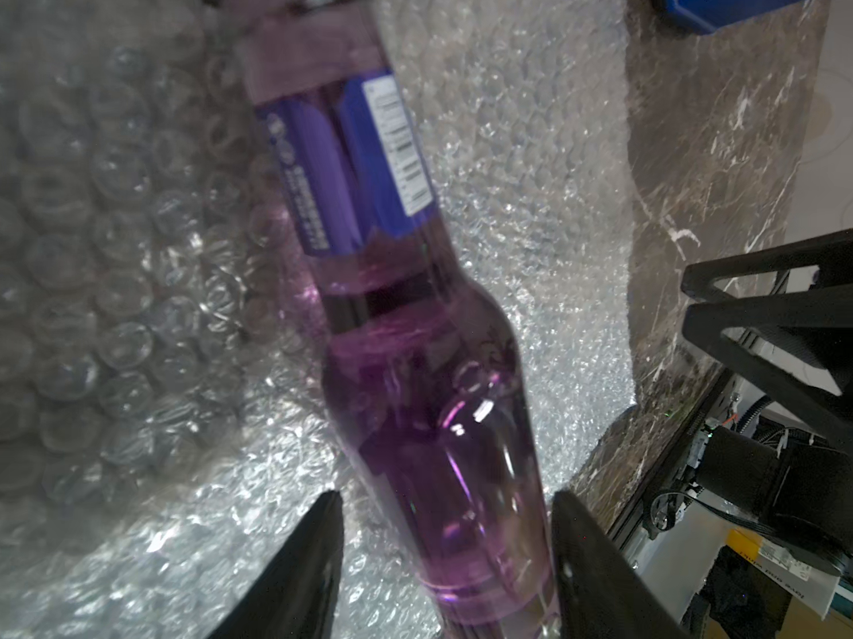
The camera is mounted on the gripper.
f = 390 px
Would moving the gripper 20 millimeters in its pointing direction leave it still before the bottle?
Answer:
No.
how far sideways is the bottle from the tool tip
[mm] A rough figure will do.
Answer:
left by 15
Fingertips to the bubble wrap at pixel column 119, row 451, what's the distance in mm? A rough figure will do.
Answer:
78
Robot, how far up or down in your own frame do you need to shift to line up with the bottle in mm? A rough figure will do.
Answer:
up by 65
